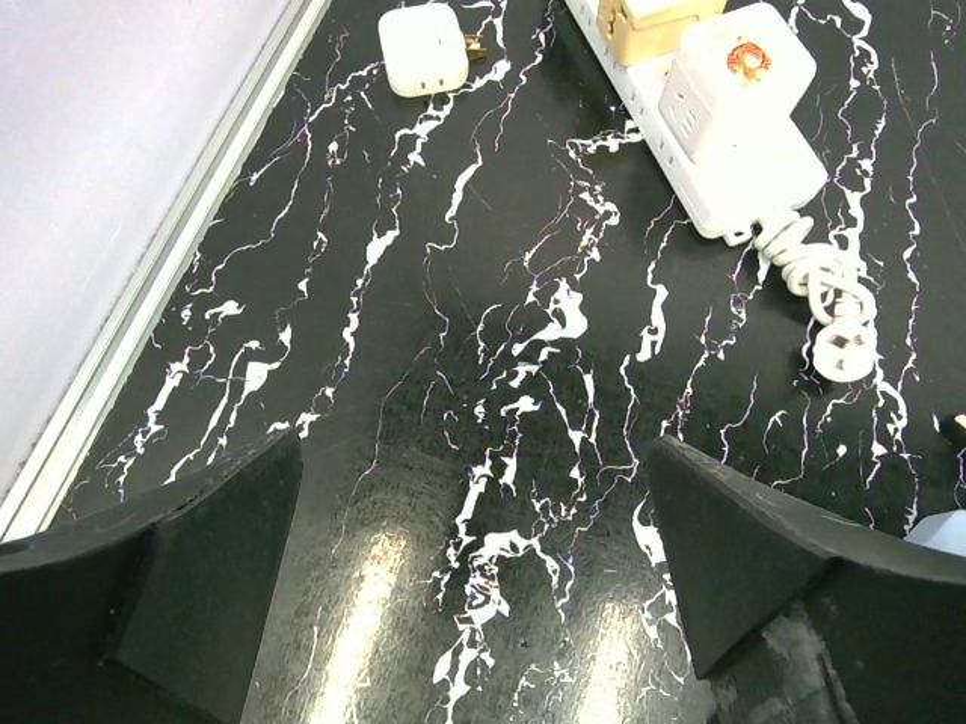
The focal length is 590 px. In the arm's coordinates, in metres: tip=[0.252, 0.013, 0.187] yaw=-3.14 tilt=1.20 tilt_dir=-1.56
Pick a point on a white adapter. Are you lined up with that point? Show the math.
White adapter: at (420, 36)
Going straight down, the gripper lands at: (483, 510)
Offset right in the image ≈ -0.046 m
Offset up in the image ≈ 0.318 m
Image right, in the arm's axes = (cos(yaw), sin(yaw)) = (cos(-3.14), sin(-3.14)) = (-1.000, -0.002)
Image up, in the arm's axes = (-sin(yaw), cos(yaw)) = (0.002, -1.000)
Move = offset right × image right + offset up × image up = -0.046 × (-1.000, -0.002) + 0.318 × (0.002, -1.000) = (0.047, -0.318) m
New position = tip + move = (0.252, 0.013) + (0.047, -0.318) = (0.299, -0.305) m
Distance to move = √(0.047² + (-0.318)²) = 0.321 m
Lined up (within 0.02 m)? 0.321 ≥ 0.02, so no
